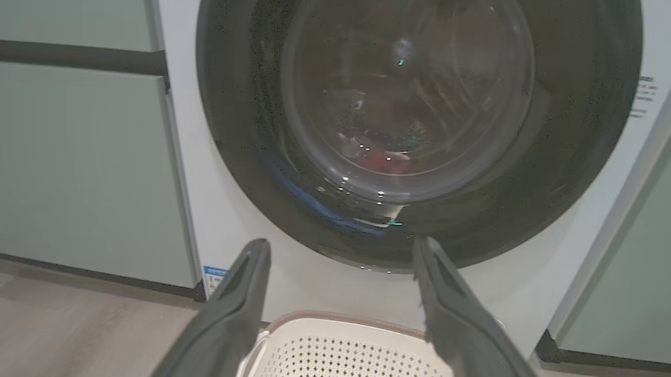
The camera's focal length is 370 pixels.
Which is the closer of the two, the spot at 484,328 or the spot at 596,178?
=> spot at 484,328
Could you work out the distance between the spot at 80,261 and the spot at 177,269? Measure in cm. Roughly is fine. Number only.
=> 21
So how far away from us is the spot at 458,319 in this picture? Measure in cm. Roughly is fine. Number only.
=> 8
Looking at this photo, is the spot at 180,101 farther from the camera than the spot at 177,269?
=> No.
